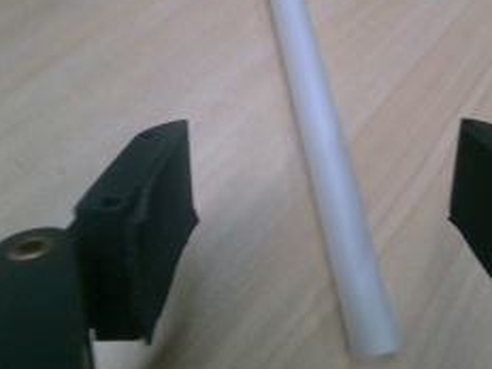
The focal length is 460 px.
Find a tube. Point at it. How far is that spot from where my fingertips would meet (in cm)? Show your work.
Where the fingertips would meet: pixel (318, 154), depth ~ 11.4 cm
Tube: pixel (312, 94), depth ~ 15.2 cm
Forward = object depth - fingertip depth = 15.2 - 11.4 = 3.8 cm
Right of the fingertips ~ 0.1 cm
Down from the fingertips ~ -1.7 cm
Straight-line distance = sqrt(forward**2 + right**2 + down**2) = sqrt(3.8**2 + 0.1**2 + (-1.7)**2) = 4.2 cm
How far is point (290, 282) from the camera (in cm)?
12.6
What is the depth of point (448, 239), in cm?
14.0
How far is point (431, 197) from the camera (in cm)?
14.6
